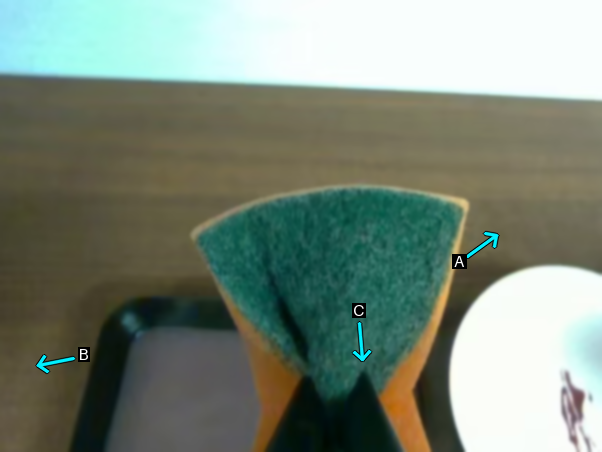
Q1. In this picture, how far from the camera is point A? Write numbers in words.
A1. Four hundred six millimetres

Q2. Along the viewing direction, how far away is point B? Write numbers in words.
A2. Three hundred thirty-four millimetres

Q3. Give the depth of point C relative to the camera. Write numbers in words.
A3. Eighty-nine millimetres

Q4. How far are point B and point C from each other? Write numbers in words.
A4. Three hundred seventeen millimetres

